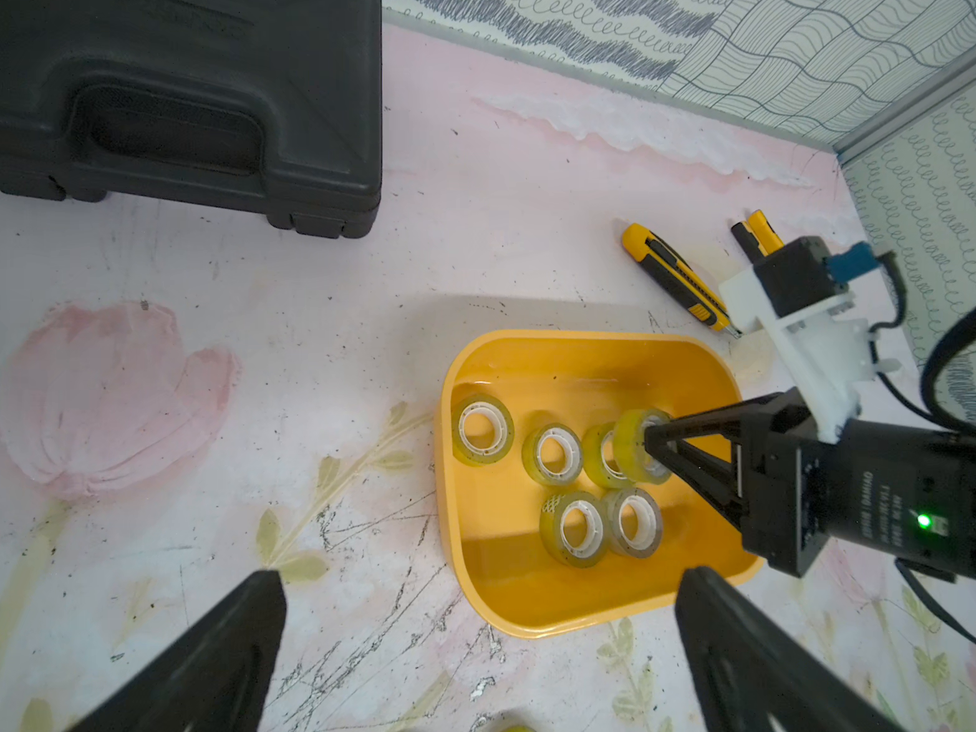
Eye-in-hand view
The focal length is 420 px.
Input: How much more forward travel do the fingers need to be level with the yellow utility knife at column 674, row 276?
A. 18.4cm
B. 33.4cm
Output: B
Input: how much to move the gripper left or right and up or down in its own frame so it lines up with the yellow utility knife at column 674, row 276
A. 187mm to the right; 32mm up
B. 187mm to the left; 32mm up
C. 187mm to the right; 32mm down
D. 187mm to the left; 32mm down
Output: C
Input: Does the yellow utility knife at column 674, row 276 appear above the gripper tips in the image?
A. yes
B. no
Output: A
